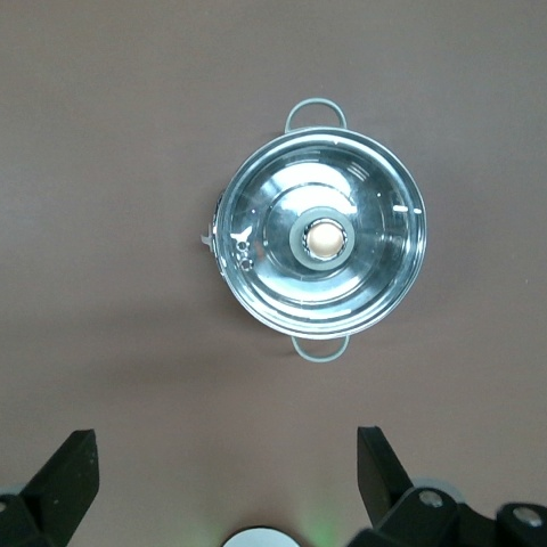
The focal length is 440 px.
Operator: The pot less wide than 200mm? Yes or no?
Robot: No.
